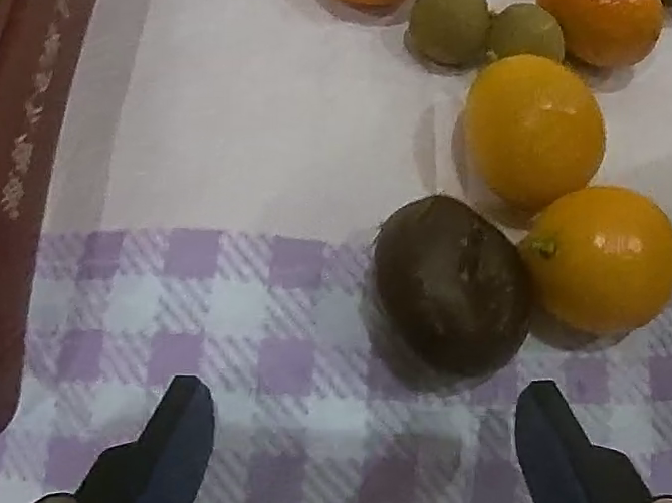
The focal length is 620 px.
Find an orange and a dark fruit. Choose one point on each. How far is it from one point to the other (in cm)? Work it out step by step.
Orange: at (604, 258), depth ≈ 12.7 cm
Dark fruit: at (451, 285), depth ≈ 12.4 cm
Difference across the image ≈ 3.5 cm
Depth difference = 12.7 − 12.4 = 0.3 cm
Straight-line distance = √(difference across the image² + depth difference²) = √(3.5² + 0.3²) = 3.5 cm
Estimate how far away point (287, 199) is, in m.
0.158
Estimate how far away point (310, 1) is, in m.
0.186
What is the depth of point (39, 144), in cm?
14.5
